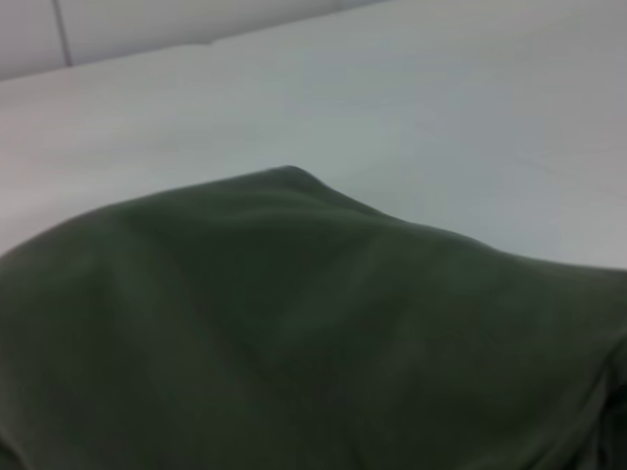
What's the distance between the surface at (507, 216) and the surface at (431, 98)? Roughly 225 millimeters.
How far away does the surface at (402, 78) sit from the point where this was shot? Roughly 634 millimeters.
In this picture, how far from the camera is the surface at (507, 216)? Roughly 387 millimeters.
